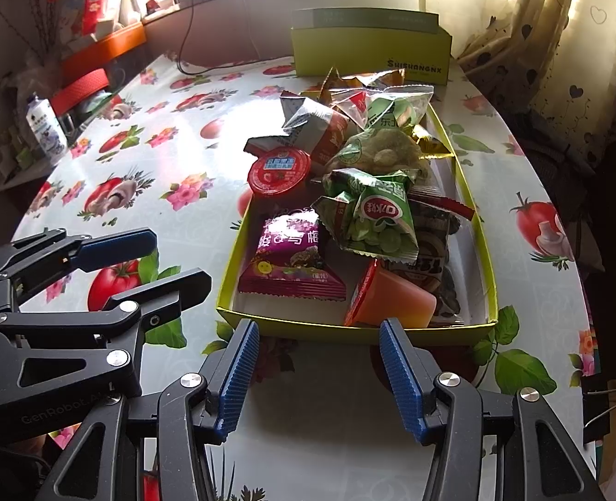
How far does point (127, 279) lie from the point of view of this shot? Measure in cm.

20.9

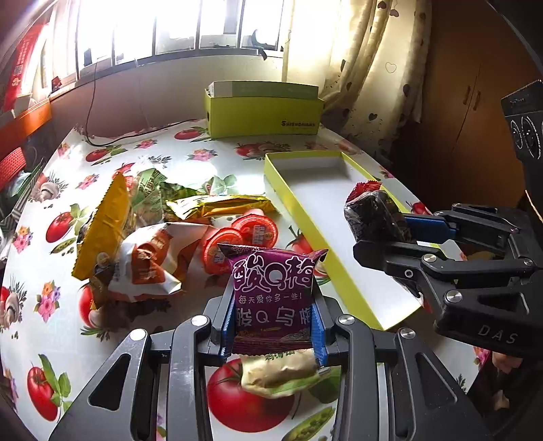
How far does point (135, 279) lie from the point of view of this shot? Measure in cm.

12.9

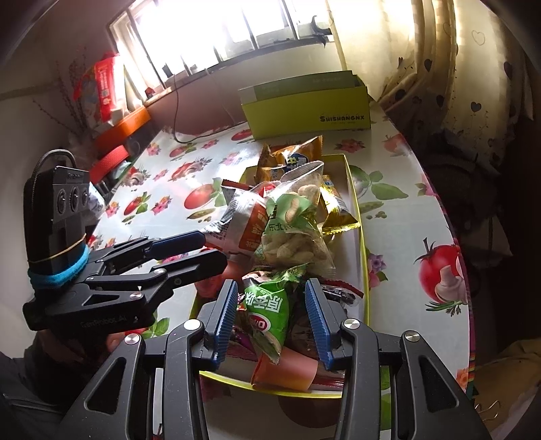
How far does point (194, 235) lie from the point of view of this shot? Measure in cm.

19.3

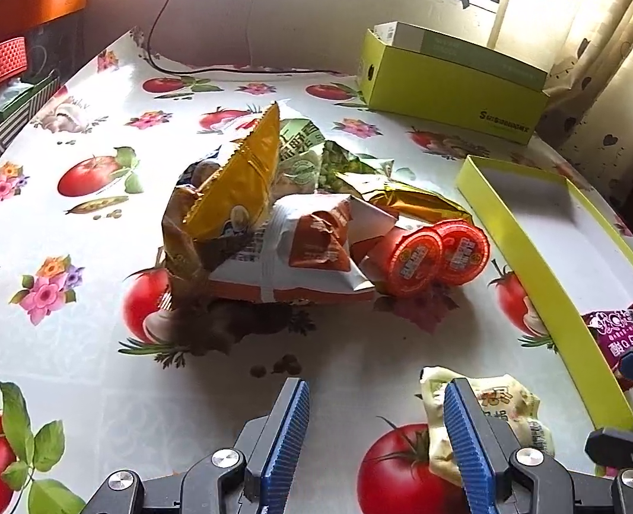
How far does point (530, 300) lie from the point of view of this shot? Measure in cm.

24.1

